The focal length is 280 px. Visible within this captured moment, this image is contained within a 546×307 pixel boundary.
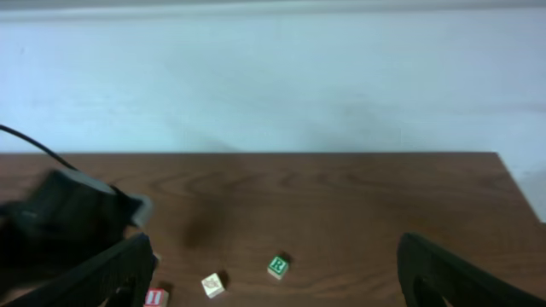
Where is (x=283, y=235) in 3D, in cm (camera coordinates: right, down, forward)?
(2.9, 18.3, 60.4)

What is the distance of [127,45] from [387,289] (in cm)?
72.2

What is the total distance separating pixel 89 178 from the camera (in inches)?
12.59

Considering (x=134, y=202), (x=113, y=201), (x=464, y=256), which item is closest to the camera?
(x=113, y=201)

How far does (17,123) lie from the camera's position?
2.500 ft

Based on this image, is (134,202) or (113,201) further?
(134,202)

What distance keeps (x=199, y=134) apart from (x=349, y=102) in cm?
39.7

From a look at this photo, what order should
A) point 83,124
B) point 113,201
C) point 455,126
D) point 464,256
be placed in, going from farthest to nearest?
point 83,124 → point 455,126 → point 464,256 → point 113,201

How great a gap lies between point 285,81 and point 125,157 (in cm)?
49.5

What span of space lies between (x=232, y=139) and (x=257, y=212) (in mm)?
220

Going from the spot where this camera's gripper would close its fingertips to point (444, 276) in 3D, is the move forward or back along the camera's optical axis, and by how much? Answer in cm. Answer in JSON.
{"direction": "back", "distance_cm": 2.7}

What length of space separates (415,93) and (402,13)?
188 mm

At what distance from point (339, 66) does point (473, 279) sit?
1.890 feet

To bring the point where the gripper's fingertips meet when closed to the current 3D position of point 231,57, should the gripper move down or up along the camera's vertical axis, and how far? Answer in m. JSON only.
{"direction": "up", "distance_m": 0.237}

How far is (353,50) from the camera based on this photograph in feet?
1.851

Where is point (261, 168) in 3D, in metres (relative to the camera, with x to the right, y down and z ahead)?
(-0.023, 0.043, 0.723)

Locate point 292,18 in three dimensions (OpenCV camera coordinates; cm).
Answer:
(4.2, -25.6, 52.8)

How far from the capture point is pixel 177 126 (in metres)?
0.734

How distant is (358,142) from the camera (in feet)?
2.409

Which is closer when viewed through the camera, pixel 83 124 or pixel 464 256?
pixel 464 256

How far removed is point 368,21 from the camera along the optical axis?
1.716 ft

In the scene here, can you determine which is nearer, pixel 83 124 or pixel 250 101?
pixel 250 101

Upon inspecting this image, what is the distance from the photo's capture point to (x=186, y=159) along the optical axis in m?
0.756

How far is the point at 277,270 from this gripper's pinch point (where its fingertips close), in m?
0.476

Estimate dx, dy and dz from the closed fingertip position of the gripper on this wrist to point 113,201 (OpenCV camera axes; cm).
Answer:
(-19.0, 2.6, 24.0)

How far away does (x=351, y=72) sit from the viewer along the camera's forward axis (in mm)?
597

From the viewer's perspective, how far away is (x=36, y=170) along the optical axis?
0.761 meters
